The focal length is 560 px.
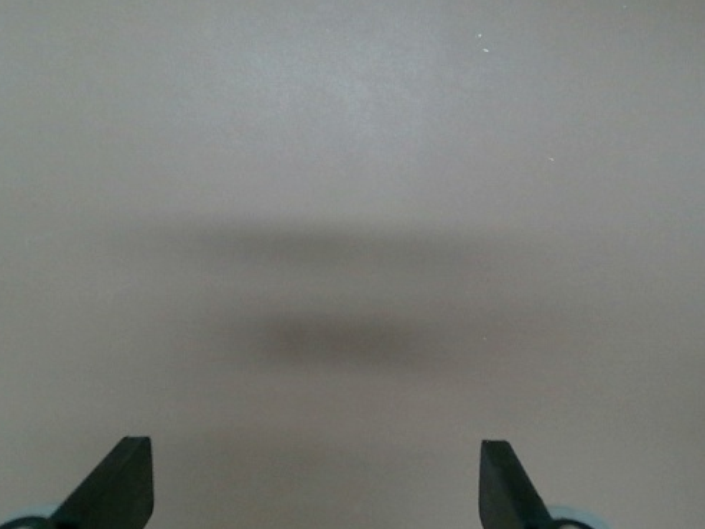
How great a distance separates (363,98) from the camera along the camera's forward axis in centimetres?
43.9

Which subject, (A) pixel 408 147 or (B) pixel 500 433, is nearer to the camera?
(A) pixel 408 147

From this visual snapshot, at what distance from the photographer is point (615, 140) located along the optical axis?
1.465 feet

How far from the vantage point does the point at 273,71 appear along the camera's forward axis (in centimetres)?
43.5

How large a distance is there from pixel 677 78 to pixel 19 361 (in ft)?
1.954

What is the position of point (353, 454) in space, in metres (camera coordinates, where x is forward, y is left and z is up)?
(0.499, -0.001, -0.168)

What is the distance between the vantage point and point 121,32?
1.403 ft

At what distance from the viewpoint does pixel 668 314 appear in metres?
0.476

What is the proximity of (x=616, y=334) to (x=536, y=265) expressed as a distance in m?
0.095

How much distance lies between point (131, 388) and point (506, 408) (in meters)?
0.327

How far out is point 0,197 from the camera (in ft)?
1.483

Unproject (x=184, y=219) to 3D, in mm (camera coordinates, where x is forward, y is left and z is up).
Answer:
(457, 138, 37)

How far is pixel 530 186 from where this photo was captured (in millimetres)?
454

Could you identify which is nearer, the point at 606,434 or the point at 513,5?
the point at 513,5

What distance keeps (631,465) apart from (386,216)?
0.313m

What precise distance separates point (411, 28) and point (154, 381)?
0.364 m

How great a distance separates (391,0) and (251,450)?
1.295 ft

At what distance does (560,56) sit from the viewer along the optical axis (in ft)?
1.425

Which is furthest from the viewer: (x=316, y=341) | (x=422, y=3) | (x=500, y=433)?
(x=500, y=433)

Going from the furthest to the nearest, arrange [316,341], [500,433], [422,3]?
[500,433] > [316,341] > [422,3]

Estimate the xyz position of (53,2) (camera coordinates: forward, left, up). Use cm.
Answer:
(42.4, 23.3, 20.4)

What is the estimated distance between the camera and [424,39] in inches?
16.99
